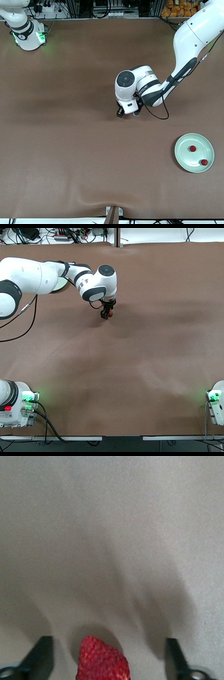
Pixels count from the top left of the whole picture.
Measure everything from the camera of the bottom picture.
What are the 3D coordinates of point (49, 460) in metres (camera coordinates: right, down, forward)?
(-0.035, -0.060, 0.141)

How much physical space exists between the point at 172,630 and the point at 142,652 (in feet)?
0.075

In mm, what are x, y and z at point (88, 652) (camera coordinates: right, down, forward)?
(-13, 48, 144)

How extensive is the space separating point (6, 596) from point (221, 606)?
13.1 cm

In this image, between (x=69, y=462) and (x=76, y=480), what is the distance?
10 mm

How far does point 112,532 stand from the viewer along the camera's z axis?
144mm

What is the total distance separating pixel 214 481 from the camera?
134 mm

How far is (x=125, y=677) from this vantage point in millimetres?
139

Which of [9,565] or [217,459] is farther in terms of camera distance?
[9,565]

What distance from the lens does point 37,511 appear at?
0.146 m

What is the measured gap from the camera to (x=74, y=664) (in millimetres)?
160

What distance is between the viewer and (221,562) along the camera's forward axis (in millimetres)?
141

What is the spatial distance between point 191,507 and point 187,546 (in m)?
0.022

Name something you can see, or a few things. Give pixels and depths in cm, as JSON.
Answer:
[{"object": "strawberry", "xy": [102, 671], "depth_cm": 13.7}]

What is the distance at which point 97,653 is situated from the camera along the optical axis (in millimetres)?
142

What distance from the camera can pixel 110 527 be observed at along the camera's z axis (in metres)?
0.144
